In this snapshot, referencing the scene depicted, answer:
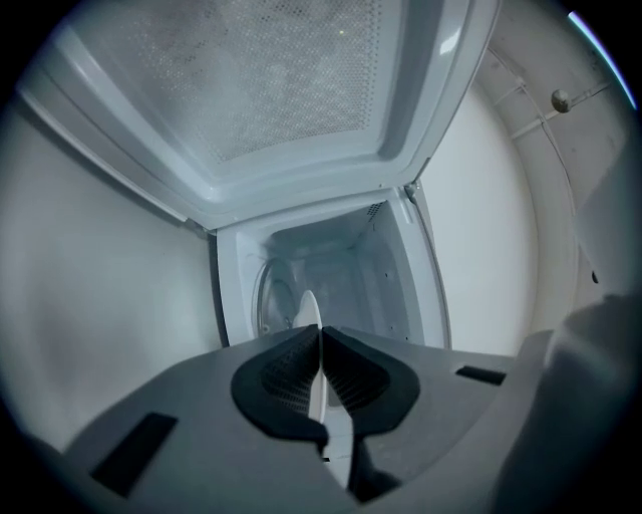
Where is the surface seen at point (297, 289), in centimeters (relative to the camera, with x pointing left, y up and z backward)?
(5.8, -9.0, -38.7)

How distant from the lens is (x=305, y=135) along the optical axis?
8.9cm

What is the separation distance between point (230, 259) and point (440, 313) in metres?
0.234

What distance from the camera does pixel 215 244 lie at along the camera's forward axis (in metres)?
0.174

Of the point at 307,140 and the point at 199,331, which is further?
the point at 199,331

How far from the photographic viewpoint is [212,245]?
0.555 feet

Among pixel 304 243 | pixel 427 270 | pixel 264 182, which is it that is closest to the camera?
pixel 264 182

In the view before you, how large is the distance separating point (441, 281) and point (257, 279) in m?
0.212

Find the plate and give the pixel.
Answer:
[308,313]

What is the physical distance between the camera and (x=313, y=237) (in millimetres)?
315

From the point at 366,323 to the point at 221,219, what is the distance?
388 mm

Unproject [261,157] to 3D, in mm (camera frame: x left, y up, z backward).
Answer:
(44, 74, -98)

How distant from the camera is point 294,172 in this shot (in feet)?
0.372

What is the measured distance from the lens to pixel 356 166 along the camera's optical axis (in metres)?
0.114

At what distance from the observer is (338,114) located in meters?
0.078

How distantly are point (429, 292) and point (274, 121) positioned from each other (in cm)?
19.7

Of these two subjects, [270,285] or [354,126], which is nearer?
[354,126]

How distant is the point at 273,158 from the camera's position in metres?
0.101
